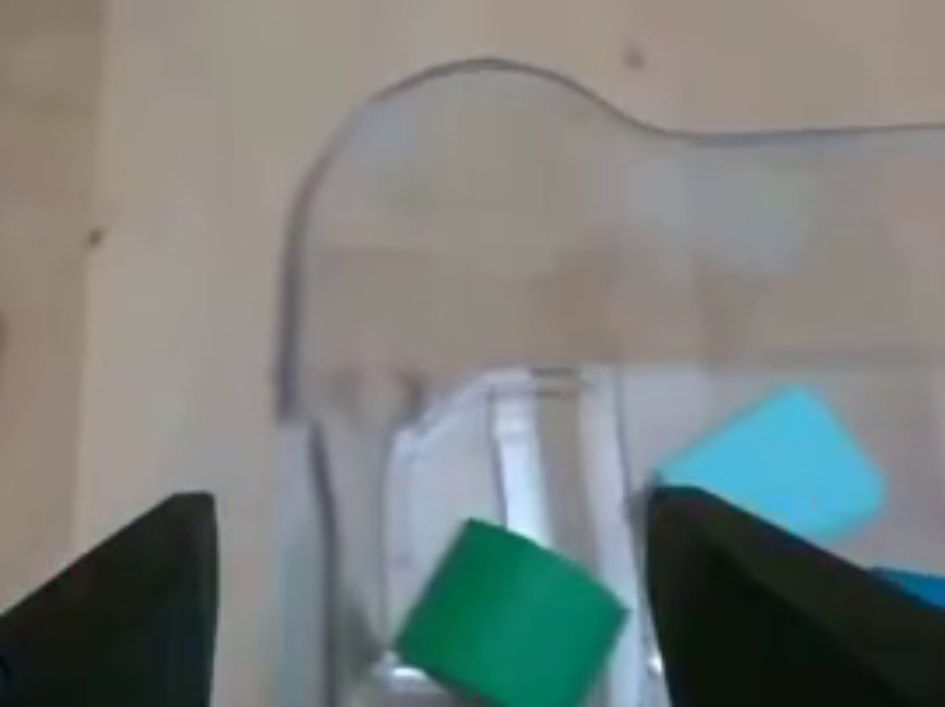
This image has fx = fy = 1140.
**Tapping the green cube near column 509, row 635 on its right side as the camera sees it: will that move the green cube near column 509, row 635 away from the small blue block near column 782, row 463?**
Yes

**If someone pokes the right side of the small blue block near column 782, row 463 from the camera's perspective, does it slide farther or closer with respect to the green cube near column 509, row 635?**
Closer

